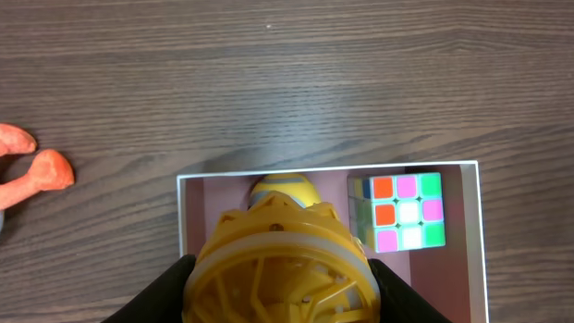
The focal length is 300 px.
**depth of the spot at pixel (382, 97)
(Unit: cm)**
28.5 centimetres

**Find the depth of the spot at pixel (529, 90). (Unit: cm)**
30.3 centimetres

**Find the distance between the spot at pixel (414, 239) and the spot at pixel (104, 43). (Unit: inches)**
11.9 inches

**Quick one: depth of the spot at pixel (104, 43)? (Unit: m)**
0.259 metres

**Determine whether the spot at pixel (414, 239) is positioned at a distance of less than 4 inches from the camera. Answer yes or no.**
No

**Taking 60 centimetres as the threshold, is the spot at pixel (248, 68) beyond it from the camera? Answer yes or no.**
No

